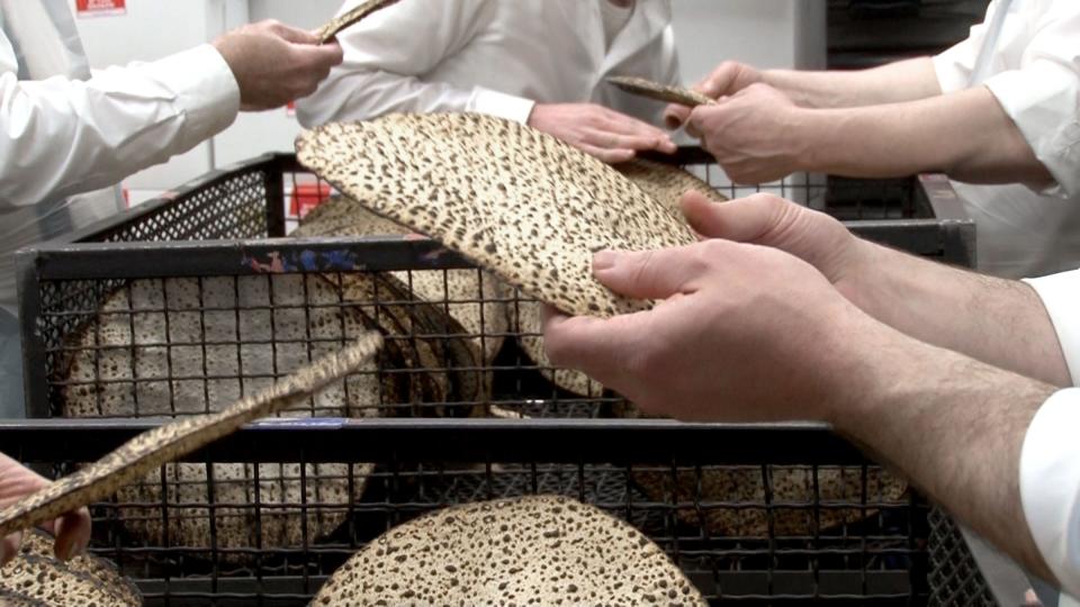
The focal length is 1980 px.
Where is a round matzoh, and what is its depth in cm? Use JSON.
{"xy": [498, 198], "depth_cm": 128.0}
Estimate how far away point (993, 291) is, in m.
1.488
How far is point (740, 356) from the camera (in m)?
1.199
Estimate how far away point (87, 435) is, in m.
1.278
